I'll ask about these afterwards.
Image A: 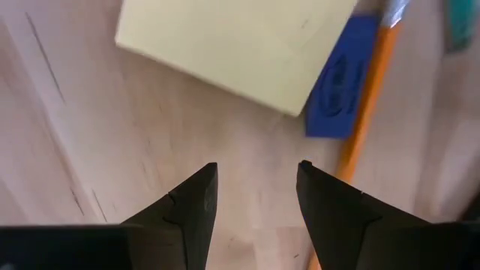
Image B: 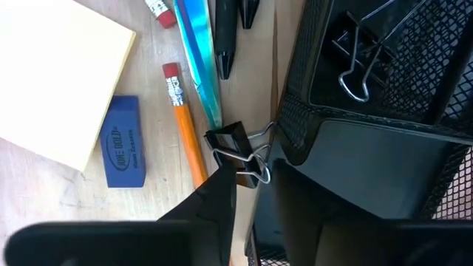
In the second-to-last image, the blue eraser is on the right.
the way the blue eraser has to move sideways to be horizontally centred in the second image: right.
